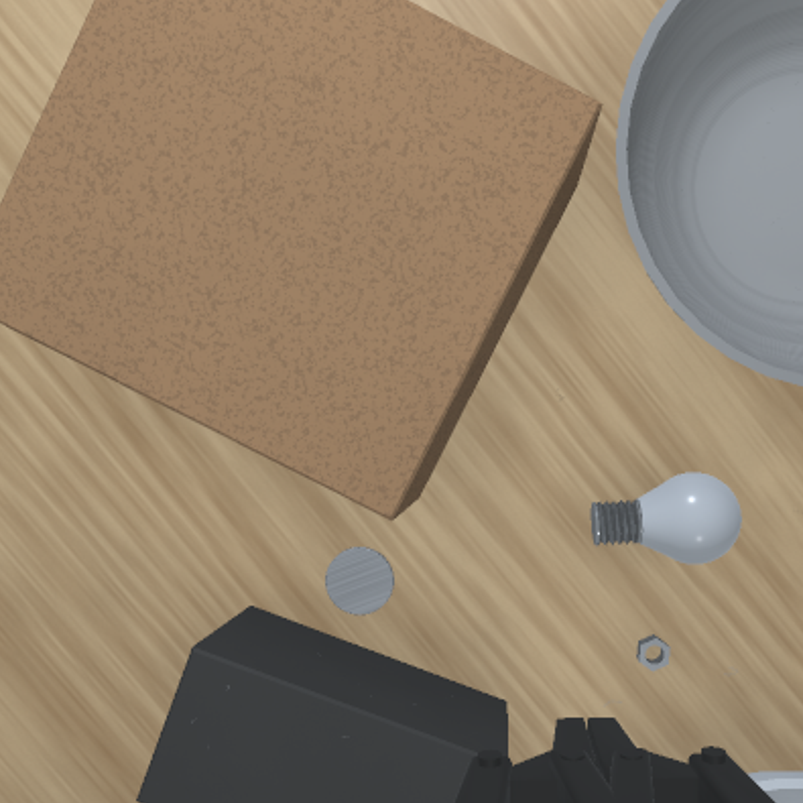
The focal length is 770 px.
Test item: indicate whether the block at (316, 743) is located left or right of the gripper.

left

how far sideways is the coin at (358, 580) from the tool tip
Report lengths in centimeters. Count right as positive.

-6.6

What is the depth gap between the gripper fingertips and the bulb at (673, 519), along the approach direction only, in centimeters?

6.0

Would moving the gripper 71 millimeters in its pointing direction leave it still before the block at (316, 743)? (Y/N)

N

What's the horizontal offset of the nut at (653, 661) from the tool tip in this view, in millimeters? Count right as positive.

+31

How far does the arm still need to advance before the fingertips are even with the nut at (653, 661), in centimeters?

8.4

